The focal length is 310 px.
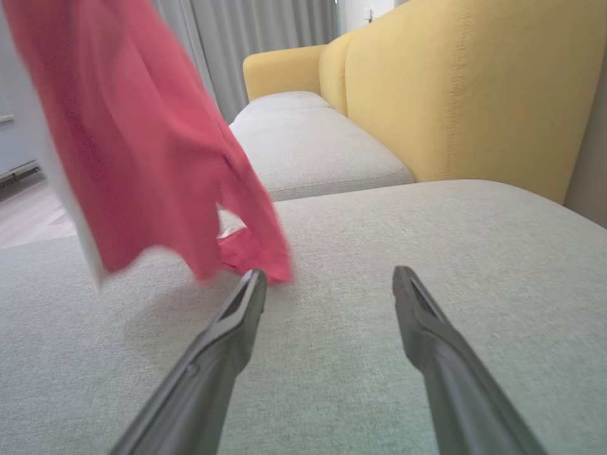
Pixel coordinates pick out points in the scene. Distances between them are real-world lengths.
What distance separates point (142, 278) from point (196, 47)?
357.8 cm

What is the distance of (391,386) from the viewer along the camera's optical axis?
18.2 cm

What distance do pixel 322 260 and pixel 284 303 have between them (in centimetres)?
6.7

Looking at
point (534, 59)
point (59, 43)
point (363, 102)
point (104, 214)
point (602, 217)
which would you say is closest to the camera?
point (59, 43)

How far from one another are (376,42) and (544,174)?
631 mm

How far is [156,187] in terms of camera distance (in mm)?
213

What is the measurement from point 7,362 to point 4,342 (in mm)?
29

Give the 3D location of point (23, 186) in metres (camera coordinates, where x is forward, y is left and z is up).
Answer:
(2.547, 2.192, 0.322)

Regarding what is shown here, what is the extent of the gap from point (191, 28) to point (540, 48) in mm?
3473

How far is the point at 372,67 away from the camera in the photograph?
3.371 ft

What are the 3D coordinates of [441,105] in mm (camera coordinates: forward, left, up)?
(587, -260, 229)

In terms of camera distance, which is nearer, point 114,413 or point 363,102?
point 114,413

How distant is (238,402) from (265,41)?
370.4cm

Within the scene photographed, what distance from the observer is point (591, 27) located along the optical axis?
0.499m

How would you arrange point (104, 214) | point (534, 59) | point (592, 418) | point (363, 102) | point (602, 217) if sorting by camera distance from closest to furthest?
point (592, 418) < point (104, 214) < point (534, 59) < point (602, 217) < point (363, 102)

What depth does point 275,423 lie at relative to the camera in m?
0.174

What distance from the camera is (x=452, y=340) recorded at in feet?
0.230

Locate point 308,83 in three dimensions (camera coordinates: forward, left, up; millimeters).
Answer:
(2653, -43, 1175)

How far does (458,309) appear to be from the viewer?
227 millimetres

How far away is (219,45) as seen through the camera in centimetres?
330.3

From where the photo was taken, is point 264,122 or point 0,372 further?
point 264,122

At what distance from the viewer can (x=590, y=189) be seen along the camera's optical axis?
59.8 cm

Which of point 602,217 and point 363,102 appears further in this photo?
point 363,102
